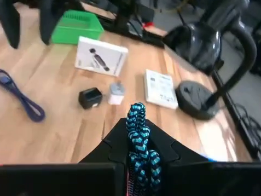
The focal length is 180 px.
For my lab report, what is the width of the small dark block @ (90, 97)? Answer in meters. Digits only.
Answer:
0.050
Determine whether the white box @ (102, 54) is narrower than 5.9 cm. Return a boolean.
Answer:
false
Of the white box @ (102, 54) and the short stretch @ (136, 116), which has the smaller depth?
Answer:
short stretch
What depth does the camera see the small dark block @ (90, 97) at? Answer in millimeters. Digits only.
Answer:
359
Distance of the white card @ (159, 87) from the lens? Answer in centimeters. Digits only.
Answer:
47.1
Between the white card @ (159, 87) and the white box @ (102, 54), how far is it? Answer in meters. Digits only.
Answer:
0.172
